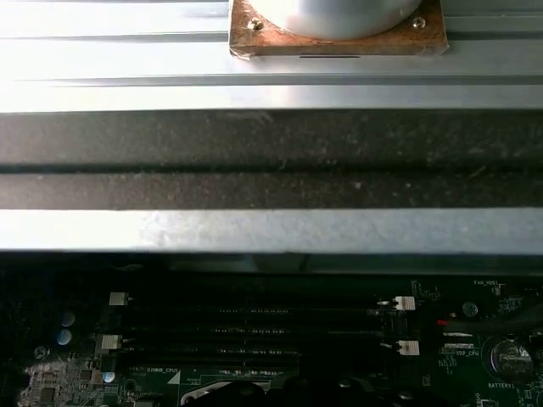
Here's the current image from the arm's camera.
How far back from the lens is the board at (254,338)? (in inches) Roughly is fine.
7 in
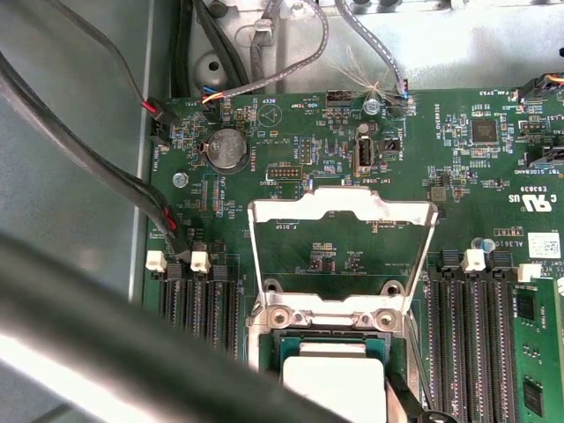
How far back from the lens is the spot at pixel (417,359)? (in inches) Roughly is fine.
6 in
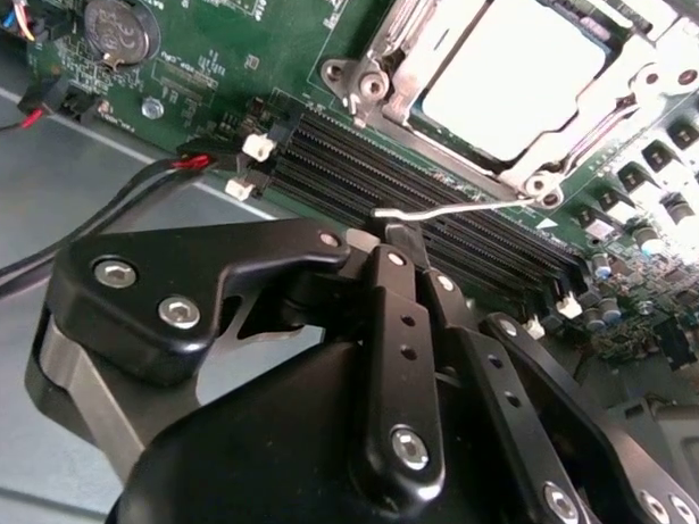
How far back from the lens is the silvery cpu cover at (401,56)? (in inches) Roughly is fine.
5 in
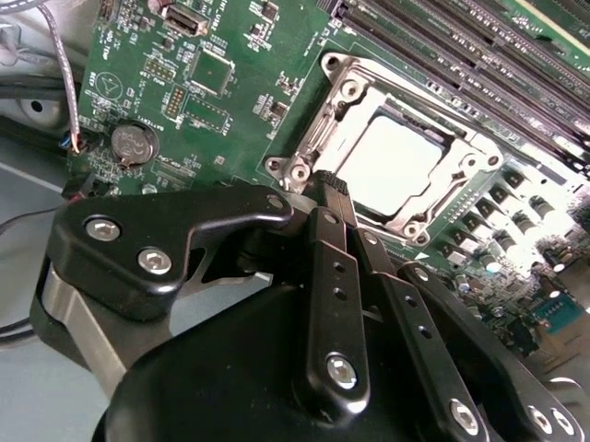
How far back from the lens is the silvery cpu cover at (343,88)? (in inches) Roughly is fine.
6 in
